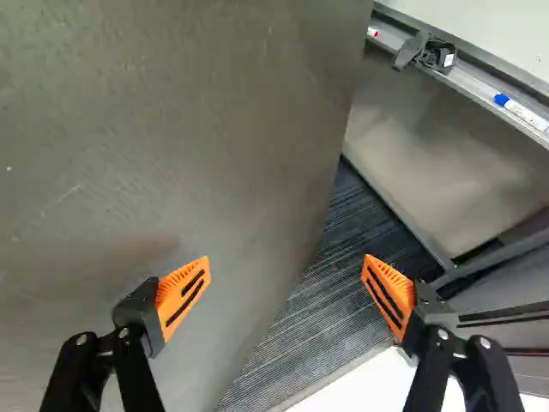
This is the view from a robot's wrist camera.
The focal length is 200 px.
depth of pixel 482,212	72cm
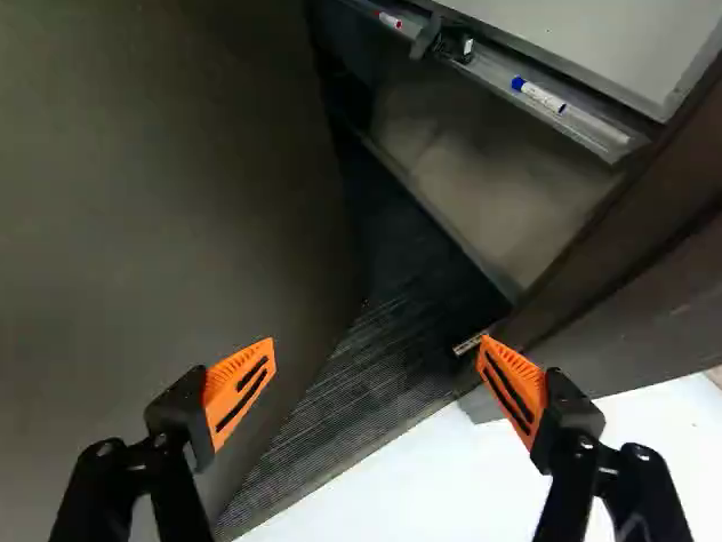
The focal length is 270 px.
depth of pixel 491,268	99cm
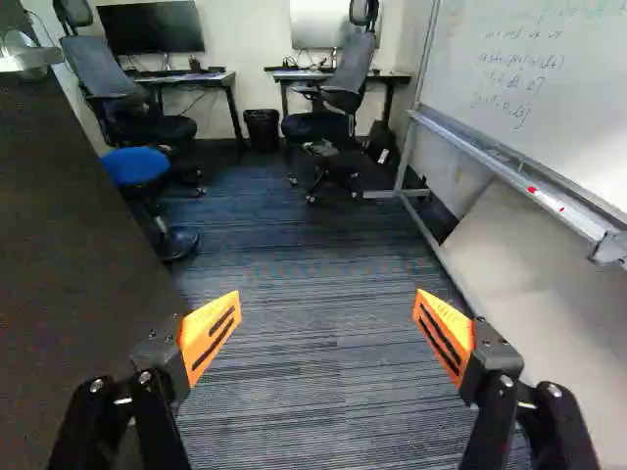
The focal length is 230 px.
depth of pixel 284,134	170cm
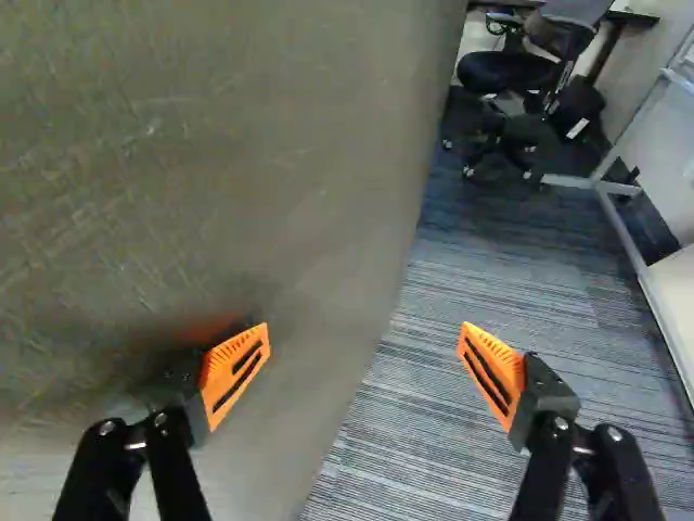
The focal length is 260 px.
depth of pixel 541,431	10cm
